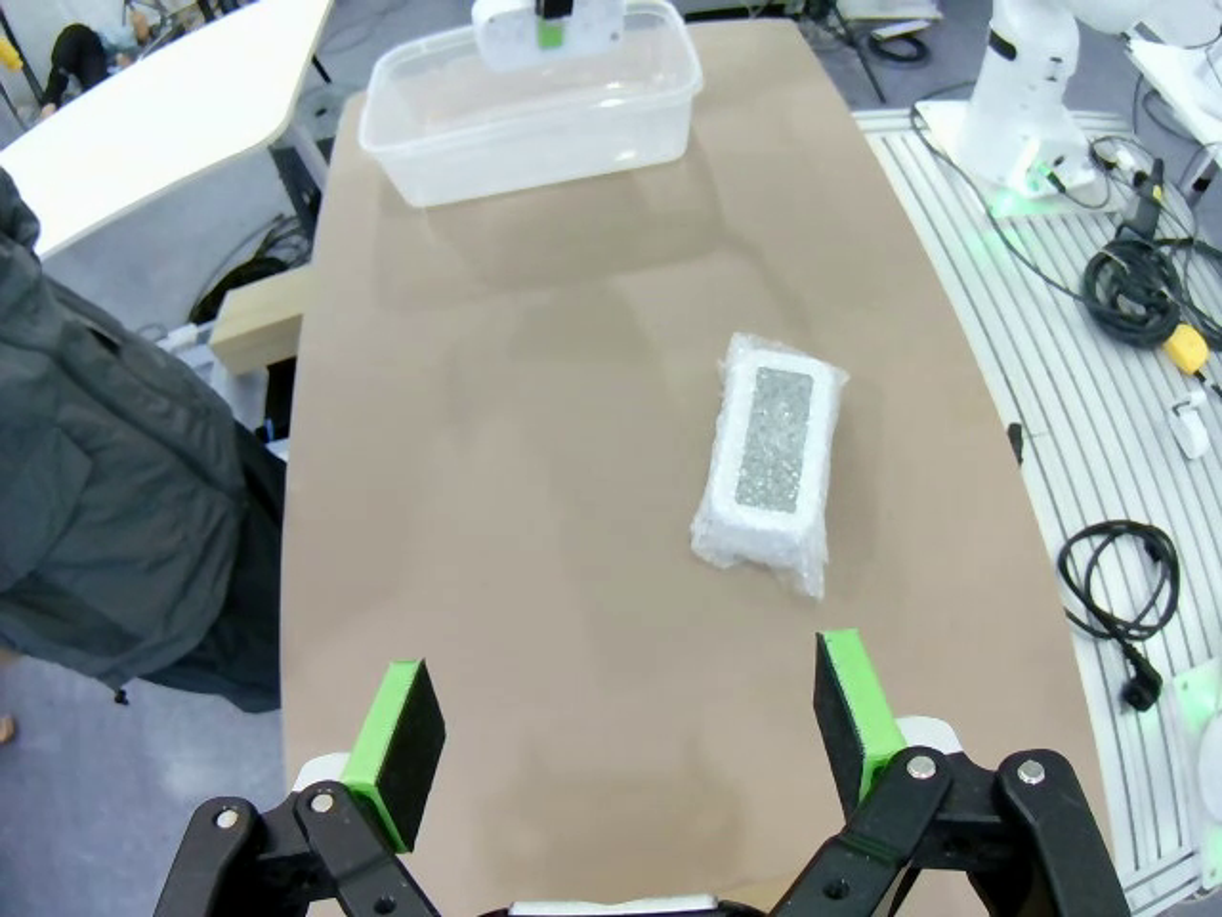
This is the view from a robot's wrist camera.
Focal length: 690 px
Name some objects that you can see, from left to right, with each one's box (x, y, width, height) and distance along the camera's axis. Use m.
white table: [0, 0, 332, 256], 0.863 m
wooden block: [210, 266, 103, 108], 1.521 m
clear plastic bin: [359, 0, 344, 206], 0.720 m
white bubble-wrapped package: [691, 334, 157, 264], 0.448 m
white table: [855, 111, 367, 806], 0.647 m
black coiled cable: [1056, 520, 124, 191], 0.495 m
black coiled cable: [1081, 239, 107, 109], 0.665 m

